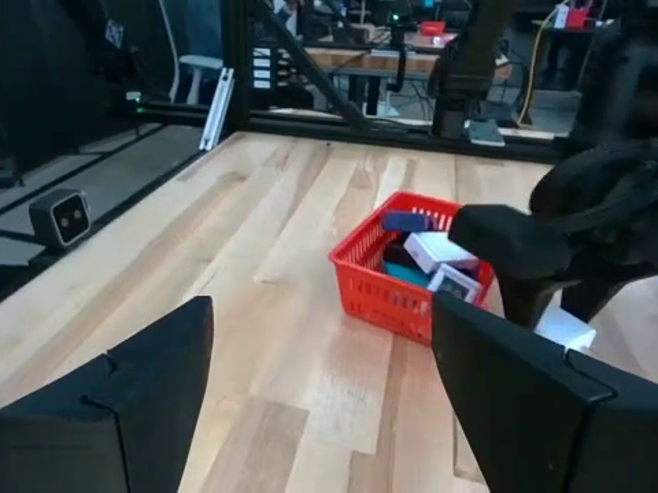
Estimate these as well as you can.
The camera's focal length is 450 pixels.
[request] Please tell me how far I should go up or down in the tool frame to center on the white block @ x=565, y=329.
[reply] Move 11.2cm down.
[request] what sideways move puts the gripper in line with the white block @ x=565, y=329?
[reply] 18.5cm right, more or less.
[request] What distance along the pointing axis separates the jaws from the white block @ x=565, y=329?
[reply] About 17.7cm.
